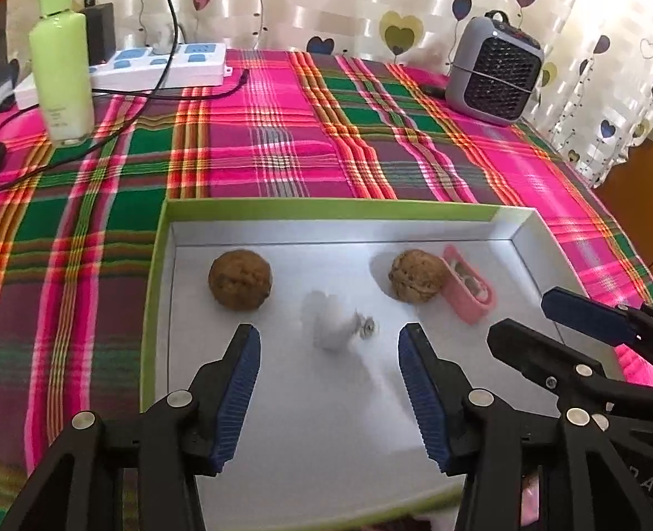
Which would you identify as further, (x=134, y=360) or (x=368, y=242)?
(x=368, y=242)

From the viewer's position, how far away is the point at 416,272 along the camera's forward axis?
169mm

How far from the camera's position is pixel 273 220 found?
17.4 centimetres

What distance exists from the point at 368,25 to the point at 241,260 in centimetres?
46.7

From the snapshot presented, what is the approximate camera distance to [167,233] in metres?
0.158

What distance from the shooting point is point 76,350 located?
0.427 ft

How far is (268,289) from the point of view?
0.512 ft

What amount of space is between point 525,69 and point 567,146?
59.8cm

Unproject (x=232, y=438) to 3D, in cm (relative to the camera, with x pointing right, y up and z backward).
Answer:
(-2.4, -4.4, -7.7)

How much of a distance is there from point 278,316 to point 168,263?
0.202 ft

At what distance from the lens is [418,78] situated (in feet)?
1.381

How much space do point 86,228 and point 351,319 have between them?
16.5 cm

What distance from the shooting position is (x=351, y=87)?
0.351 m

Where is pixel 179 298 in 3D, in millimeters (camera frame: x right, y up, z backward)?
(-74, -17, -160)

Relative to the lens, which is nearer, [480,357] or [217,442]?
[217,442]

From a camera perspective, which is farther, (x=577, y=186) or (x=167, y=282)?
(x=577, y=186)

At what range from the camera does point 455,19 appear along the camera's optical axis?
1.343 ft

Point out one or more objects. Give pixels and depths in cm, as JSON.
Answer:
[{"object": "smooth white tray", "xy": [522, 235], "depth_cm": 22.4}]
